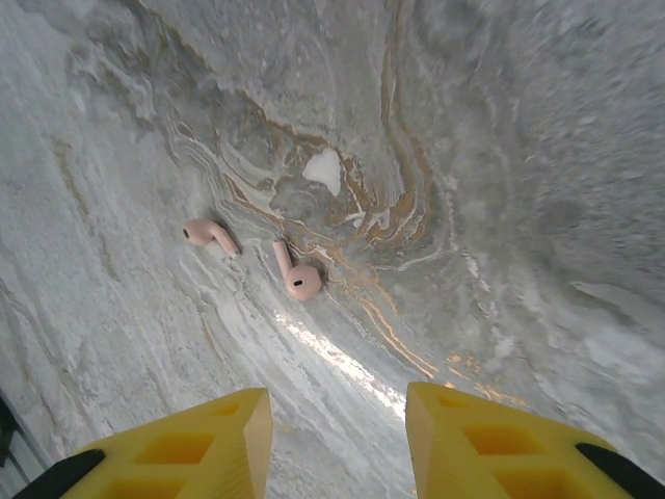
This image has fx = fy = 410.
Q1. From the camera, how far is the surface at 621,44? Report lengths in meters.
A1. 0.130 meters

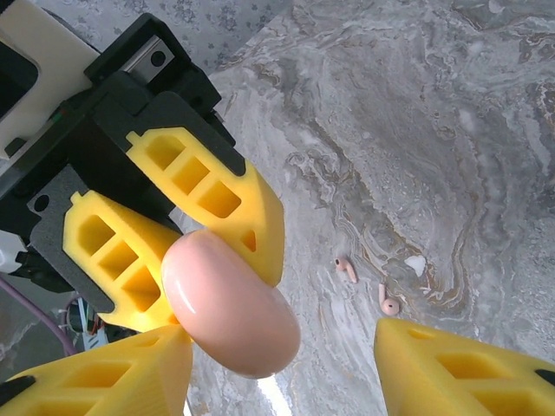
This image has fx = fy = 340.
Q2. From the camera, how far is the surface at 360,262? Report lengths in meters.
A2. 0.364 meters

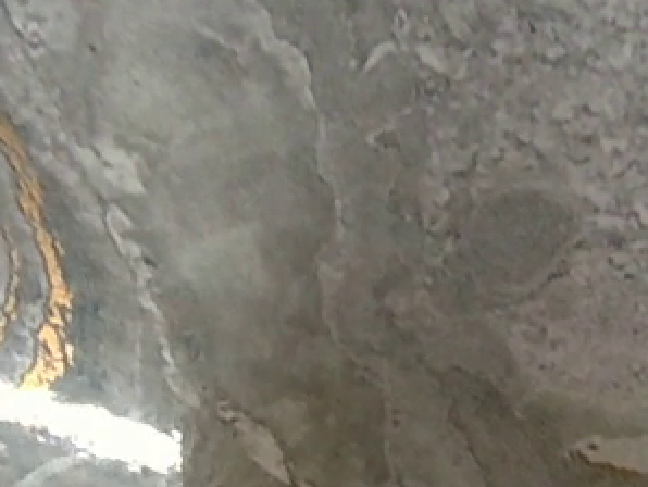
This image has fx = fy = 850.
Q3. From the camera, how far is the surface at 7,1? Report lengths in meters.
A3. 0.084 meters

